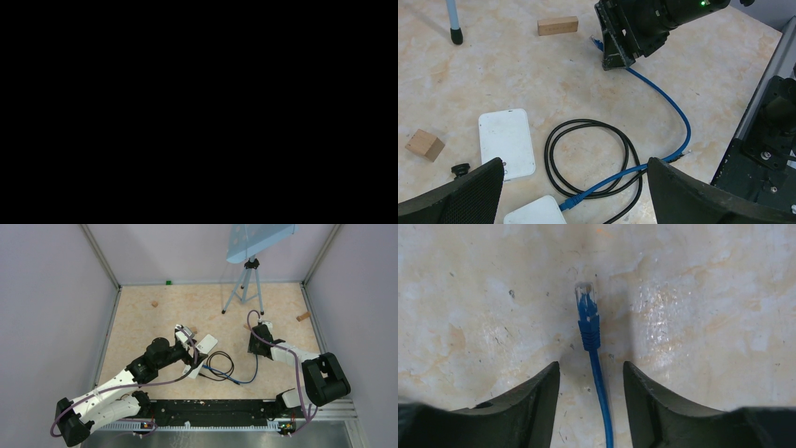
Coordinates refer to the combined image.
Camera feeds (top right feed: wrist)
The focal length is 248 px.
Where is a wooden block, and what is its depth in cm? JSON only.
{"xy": [424, 144], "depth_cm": 32.2}
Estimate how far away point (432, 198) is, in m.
0.084
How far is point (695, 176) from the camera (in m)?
0.374
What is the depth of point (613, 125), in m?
0.397
